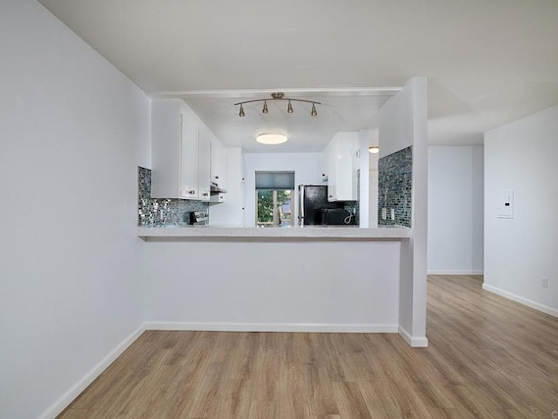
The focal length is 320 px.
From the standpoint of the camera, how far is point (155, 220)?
337 cm

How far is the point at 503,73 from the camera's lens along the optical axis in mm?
2653

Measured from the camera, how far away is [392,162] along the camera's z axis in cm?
324

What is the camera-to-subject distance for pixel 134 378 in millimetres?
2220

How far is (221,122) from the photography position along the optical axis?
13.5 feet

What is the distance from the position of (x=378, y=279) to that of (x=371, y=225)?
5.26 ft

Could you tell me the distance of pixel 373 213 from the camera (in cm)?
493

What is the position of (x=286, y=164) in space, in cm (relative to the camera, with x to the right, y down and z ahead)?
(16, -93, 652)

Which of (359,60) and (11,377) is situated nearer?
(11,377)

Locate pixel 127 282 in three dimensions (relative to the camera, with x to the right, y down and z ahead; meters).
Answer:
(-1.33, 0.64, 2.73)

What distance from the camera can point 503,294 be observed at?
4475mm

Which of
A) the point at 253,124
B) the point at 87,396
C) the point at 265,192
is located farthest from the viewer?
the point at 265,192

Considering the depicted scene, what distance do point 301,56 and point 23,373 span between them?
256 centimetres

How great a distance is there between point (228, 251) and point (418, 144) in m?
1.98

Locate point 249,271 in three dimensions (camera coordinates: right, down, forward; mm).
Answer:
(-293, 611, 3108)

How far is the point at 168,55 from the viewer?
2.28 m

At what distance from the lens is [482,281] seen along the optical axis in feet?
17.4

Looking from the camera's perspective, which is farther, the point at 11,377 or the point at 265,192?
the point at 265,192

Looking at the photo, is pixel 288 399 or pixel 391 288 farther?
pixel 391 288

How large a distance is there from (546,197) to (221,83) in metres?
3.91

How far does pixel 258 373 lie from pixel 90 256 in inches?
57.5

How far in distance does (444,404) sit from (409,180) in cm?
170

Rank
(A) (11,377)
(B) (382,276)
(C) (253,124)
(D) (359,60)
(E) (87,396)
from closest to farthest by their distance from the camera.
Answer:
(A) (11,377) → (E) (87,396) → (D) (359,60) → (B) (382,276) → (C) (253,124)
